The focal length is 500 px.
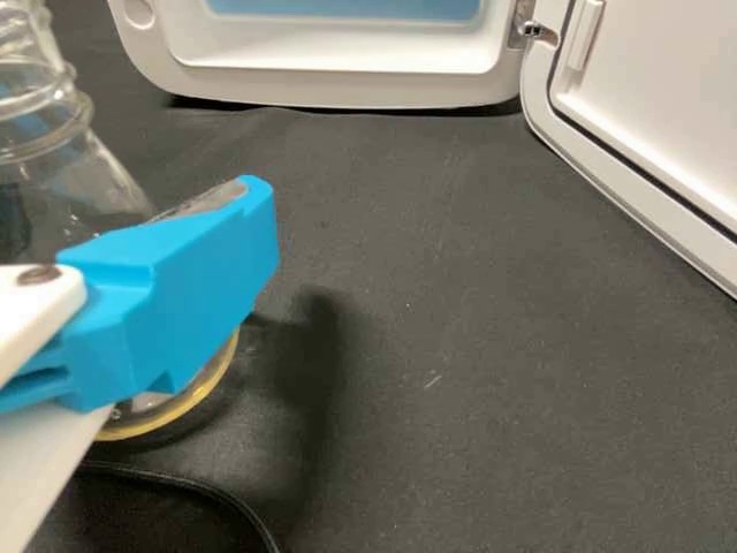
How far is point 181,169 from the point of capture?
0.31 meters

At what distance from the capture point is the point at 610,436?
0.20 meters

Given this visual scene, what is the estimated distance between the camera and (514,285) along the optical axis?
0.26 m

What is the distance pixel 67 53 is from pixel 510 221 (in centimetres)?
39.1

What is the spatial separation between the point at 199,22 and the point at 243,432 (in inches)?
11.12

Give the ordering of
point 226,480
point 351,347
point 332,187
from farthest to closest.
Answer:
point 332,187 > point 351,347 > point 226,480

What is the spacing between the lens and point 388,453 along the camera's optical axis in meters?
0.19

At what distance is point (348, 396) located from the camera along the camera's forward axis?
0.673 feet

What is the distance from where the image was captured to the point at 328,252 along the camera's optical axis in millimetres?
268

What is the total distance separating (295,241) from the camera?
0.896 feet

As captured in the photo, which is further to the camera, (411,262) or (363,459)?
(411,262)

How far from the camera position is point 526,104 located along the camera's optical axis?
35.1cm

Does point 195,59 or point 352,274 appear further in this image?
point 195,59

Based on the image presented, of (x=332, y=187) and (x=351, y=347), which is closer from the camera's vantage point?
(x=351, y=347)

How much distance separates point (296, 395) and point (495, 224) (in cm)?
15.6

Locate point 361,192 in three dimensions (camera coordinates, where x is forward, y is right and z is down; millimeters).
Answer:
(306, -5, -50)

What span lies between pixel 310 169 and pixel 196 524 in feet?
0.71

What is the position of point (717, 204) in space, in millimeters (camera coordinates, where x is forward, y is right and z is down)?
(251, 172, -35)

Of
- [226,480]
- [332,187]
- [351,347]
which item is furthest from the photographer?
[332,187]

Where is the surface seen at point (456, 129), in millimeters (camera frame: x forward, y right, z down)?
(362, 63, -105)

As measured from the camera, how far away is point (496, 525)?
170 millimetres

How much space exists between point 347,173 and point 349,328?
12.6 cm

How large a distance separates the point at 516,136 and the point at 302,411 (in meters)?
0.26
